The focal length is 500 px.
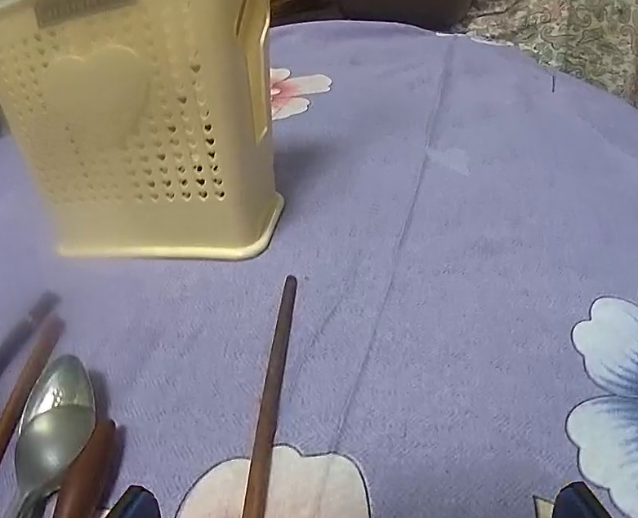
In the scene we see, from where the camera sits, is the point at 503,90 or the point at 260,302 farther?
the point at 503,90

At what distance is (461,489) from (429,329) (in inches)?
2.95

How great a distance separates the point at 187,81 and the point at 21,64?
3.48 inches

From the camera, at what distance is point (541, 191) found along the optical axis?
293 mm

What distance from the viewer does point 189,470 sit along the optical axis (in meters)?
0.16

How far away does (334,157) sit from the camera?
33.6 cm

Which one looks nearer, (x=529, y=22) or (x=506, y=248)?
(x=506, y=248)

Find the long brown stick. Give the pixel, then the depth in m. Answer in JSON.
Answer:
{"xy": [257, 499], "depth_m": 0.154}

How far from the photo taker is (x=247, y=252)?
0.837ft

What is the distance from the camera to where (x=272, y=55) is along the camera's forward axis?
53.2 centimetres

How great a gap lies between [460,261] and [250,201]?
107mm

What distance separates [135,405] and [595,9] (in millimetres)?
802

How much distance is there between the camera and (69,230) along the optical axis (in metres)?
0.27

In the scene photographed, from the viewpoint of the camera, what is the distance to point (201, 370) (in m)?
0.20

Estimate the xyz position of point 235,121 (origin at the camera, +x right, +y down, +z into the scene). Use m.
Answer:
(-0.037, -0.061, 0.215)

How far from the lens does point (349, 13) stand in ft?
2.40

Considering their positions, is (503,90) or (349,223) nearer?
(349,223)

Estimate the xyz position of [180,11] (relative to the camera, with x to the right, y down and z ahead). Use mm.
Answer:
(-55, -100, 178)
